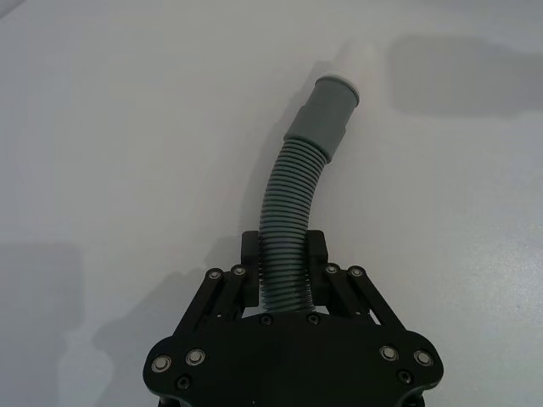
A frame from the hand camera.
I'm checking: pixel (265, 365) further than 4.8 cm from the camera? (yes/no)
yes
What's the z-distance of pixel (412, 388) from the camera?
approximately 8.2 cm
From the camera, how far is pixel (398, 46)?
approximately 17.6 cm
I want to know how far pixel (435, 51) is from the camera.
approximately 17.8 cm
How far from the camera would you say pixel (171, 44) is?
approximately 17.1 cm
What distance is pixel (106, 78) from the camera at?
approximately 16.5 cm
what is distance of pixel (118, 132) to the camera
approximately 15.9 cm
